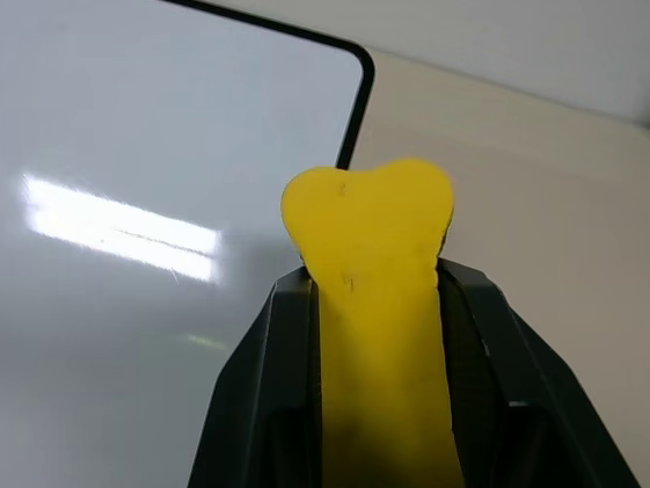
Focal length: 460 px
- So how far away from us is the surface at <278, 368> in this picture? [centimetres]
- The surface at <278, 368> sits about 6.7 cm away.
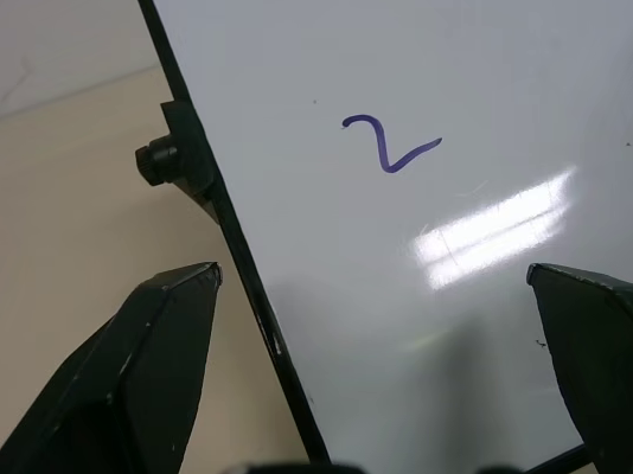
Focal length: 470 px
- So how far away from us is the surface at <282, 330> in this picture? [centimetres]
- The surface at <282, 330> sits about 12.3 cm away.
